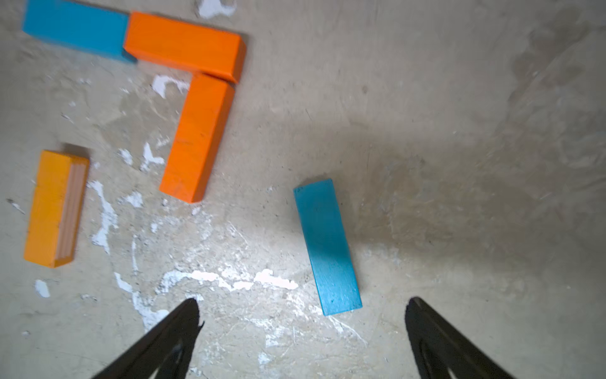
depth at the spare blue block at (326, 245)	15.3 cm
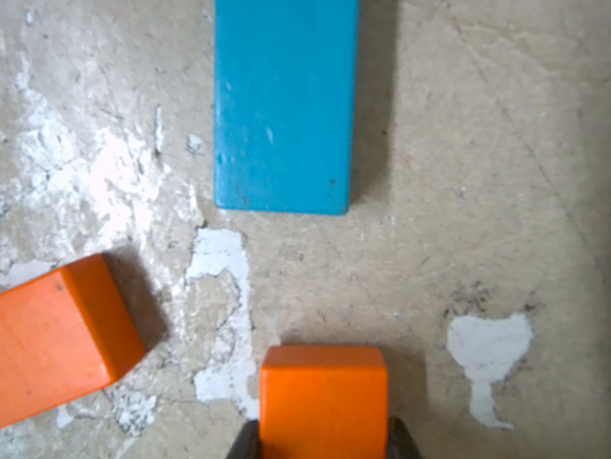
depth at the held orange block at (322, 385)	8.4 cm
